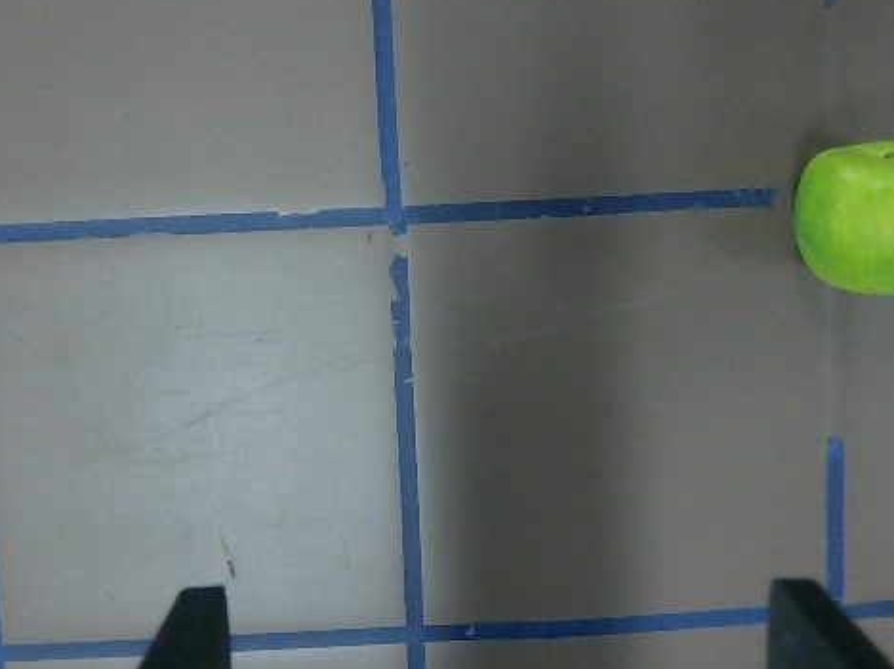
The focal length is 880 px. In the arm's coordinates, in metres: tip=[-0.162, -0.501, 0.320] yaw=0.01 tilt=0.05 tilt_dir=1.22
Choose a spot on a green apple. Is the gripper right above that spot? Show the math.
Green apple: pixel (887, 208)
Spot straight below the gripper: (441, 350)
Gap right in the picture ≈ 0.207 m
Gap up in the picture ≈ 0.072 m
Picture right, in the arm's axes = (cos(yaw), sin(yaw)) = (cos(0.01), sin(0.01)) = (1.000, 0.010)
Picture up, in the arm's axes = (-sin(yaw), cos(yaw)) = (-0.010, 1.000)
Move = gap right × picture right + gap up × picture up = 0.207 × (1.000, 0.010) + 0.072 × (-0.010, 1.000) = (0.206, 0.074) m
Goal = tip + move = (-0.162, -0.501) + (0.206, 0.074) = (0.044, -0.427) m
Length of the move = √(0.206² + 0.074²) = 0.219 m
Lined up (within 0.02 m)? 0.219 ≥ 0.02, so no
